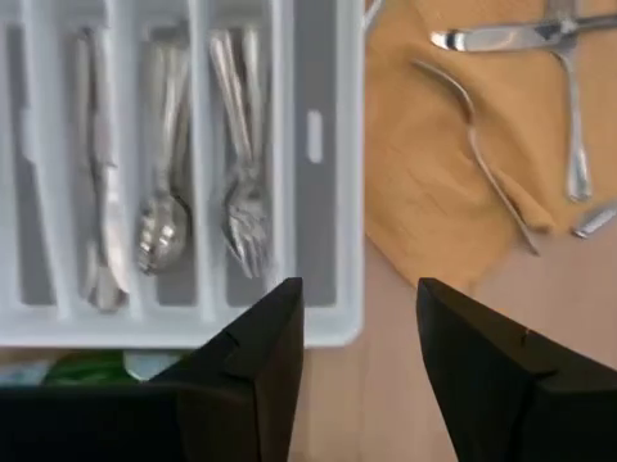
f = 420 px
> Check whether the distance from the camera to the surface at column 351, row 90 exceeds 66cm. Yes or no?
No.
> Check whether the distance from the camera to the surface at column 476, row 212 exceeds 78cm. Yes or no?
No.
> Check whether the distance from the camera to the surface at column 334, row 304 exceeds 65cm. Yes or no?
No.
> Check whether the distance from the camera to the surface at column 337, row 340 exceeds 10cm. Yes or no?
Yes.
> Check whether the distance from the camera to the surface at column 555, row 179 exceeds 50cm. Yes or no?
No.
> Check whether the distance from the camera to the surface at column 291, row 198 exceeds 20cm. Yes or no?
Yes.
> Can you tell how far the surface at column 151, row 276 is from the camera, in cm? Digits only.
35.1
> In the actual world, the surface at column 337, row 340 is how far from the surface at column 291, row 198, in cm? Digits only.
12.1
